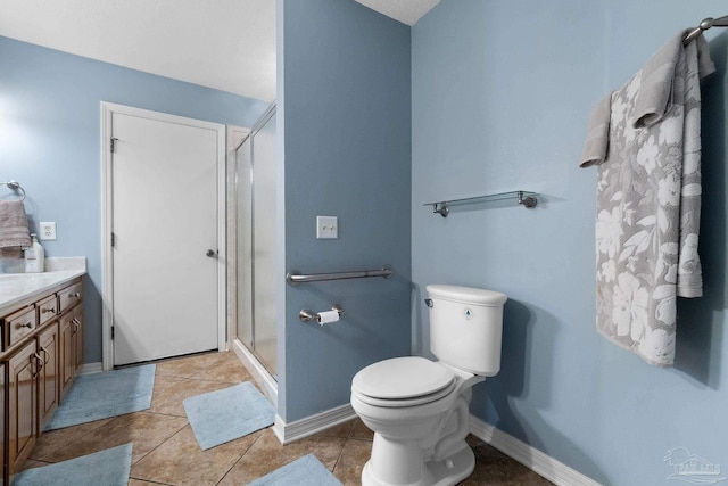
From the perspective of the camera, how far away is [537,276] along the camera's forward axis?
4.37 feet

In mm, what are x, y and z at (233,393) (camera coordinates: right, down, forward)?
(-833, 960, 2004)

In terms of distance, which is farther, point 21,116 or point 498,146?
point 21,116

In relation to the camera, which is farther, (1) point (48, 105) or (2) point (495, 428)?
(1) point (48, 105)

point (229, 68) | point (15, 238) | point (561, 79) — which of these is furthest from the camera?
point (229, 68)

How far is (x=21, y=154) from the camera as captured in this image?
2.10 metres

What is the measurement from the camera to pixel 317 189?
1.63 m

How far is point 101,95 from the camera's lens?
7.59ft

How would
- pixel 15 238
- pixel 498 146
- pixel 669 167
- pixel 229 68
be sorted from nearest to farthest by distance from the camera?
1. pixel 669 167
2. pixel 498 146
3. pixel 15 238
4. pixel 229 68

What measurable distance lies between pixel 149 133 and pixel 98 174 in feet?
1.54

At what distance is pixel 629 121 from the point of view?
3.11ft

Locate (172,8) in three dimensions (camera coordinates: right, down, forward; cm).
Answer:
(-112, -136, 182)

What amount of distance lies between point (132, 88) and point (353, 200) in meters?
2.08

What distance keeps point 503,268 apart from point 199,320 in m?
2.42

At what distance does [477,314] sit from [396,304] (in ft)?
2.12

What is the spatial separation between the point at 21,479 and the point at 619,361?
7.68 feet

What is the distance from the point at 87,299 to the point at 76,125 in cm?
125

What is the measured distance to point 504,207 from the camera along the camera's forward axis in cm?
145

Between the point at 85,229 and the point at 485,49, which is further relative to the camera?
the point at 85,229

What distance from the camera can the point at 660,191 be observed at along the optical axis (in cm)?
85

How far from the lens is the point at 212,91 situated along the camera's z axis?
2.70 metres

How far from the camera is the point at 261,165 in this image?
2170mm

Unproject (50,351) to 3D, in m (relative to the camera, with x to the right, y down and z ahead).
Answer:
(-1.56, 0.54, 1.56)
